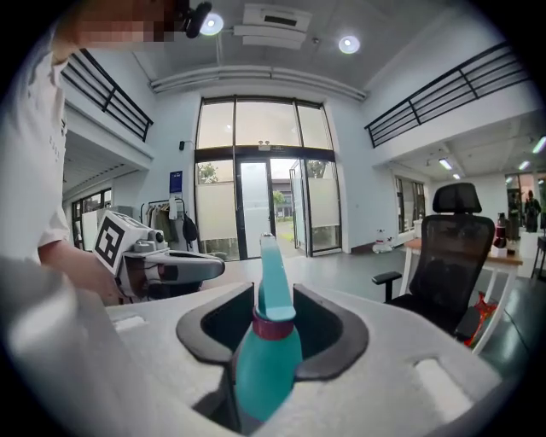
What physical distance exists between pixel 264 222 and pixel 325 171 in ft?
6.63

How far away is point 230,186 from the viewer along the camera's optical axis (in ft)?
8.75

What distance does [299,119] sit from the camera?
2888 mm

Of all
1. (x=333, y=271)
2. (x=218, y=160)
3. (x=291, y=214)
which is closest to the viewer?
(x=333, y=271)

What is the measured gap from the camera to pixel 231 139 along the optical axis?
2.61 meters

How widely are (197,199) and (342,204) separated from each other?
3392 millimetres

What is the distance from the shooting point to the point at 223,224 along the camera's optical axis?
266.4 centimetres

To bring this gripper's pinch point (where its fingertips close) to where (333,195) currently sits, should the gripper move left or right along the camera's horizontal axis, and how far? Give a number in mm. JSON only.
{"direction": "right", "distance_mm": 1511}

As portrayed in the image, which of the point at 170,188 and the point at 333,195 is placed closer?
the point at 170,188

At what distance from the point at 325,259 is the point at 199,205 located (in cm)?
302.8

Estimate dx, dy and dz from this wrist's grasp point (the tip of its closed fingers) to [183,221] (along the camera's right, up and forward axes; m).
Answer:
(-1.571, 0.011, 1.871)

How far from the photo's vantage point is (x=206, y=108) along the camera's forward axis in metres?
2.46

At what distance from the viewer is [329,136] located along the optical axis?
3.00 m

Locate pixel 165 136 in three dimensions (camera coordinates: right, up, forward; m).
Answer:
(-2.408, 1.826, 2.033)

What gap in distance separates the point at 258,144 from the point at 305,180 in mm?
1367

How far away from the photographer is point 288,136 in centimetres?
285.3

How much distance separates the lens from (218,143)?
2566 mm

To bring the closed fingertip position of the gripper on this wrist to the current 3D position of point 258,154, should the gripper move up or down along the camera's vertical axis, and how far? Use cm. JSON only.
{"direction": "up", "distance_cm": 149.9}

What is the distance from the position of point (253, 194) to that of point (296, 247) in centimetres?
184.4

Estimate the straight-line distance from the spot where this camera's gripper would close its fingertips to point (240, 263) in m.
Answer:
0.88

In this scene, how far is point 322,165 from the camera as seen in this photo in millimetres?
3056

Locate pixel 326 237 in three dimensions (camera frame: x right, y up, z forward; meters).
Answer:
(1.309, -0.473, 3.122)

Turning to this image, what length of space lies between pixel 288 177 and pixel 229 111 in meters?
2.30

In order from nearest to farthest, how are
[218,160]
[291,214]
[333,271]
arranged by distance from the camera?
1. [333,271]
2. [218,160]
3. [291,214]

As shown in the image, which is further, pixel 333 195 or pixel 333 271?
pixel 333 195

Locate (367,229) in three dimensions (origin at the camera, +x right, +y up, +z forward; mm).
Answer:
(2418, -264, 2948)

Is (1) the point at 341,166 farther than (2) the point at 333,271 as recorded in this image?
Yes
